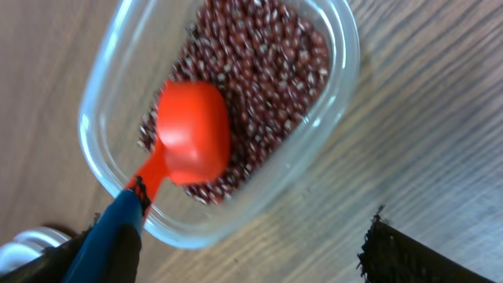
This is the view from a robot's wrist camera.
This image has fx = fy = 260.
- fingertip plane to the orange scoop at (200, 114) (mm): 56
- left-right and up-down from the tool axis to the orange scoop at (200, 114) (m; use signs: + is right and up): (-0.026, 0.028)
